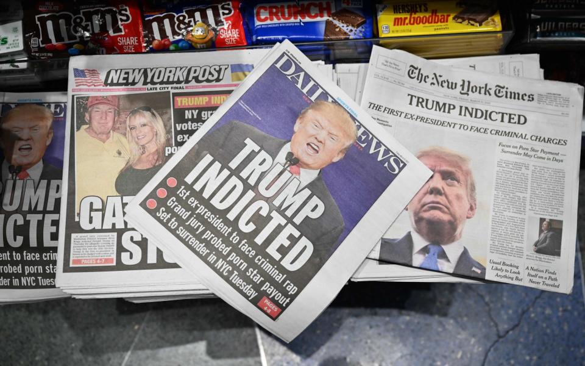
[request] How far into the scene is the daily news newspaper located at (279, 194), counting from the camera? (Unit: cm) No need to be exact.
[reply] around 74 cm
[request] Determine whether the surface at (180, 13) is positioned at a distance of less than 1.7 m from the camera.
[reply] yes
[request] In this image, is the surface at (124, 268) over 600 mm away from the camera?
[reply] yes
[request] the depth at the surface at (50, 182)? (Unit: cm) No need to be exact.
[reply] around 78 cm
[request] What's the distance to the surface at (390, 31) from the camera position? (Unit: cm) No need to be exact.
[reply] around 76 cm
